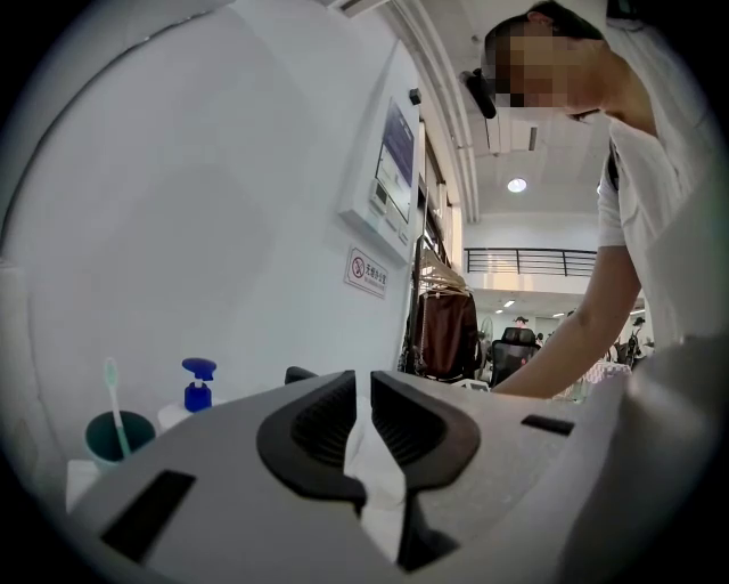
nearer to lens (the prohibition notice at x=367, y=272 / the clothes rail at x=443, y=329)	the prohibition notice
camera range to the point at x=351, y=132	45.9 centimetres
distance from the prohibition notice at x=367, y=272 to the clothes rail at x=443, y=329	99.5 centimetres
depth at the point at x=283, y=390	7.7 centimetres
